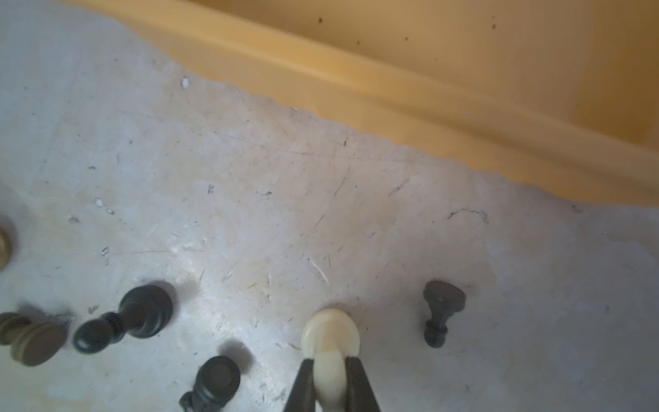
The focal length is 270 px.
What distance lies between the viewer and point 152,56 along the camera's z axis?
0.119 meters

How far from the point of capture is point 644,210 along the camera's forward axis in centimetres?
10.5

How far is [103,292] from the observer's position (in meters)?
0.122

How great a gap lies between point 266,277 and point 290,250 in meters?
0.015

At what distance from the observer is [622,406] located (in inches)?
4.19

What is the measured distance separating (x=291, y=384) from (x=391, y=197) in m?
0.087

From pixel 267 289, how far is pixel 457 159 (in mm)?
95

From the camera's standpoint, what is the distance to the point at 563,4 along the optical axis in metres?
0.105

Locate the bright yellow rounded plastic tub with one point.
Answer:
(367, 79)

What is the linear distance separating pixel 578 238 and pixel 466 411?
8.1cm

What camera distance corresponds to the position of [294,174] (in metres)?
0.115

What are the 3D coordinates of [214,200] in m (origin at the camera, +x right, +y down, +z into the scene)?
(-0.051, -0.002, 0.118)

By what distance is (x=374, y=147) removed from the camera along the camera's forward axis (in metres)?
0.113

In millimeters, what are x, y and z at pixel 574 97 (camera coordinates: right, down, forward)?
(97, -40, 105)

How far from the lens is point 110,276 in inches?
4.79
